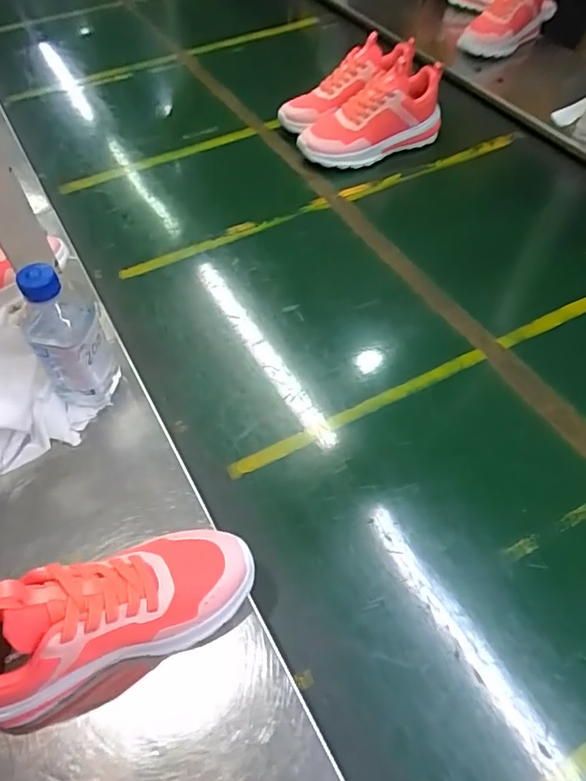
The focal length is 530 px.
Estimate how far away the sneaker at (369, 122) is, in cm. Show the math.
Opposite edges: (296, 145), (438, 95)
Actual span across the view ≈ 23.6 cm
Span in the image = √((438 - 296)² + (145 - 95)²) = 151 px
Depth = focal length · actual span / span in the image = 530 · 23.6 / 151 = 82.8 cm
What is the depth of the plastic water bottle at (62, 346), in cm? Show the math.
Opposite edges: (31, 264), (104, 408)
Actual span across the view ≈ 15.7 cm
Span in the image = √((104 - 31)² + (408 - 264)²) = 161 px
Depth = focal length · actual span / span in the image = 530 · 15.7 / 161 = 51.7 cm
